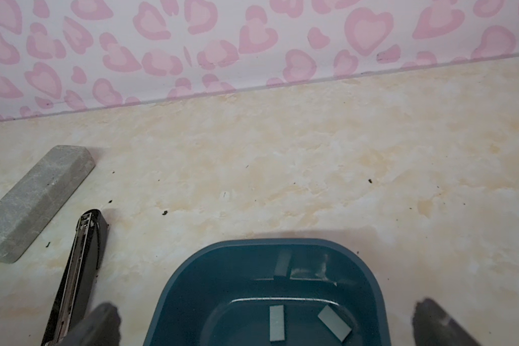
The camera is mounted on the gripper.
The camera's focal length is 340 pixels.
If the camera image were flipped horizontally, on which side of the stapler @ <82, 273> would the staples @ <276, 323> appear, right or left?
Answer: left
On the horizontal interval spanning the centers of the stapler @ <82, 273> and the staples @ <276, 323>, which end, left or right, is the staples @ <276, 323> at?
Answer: right
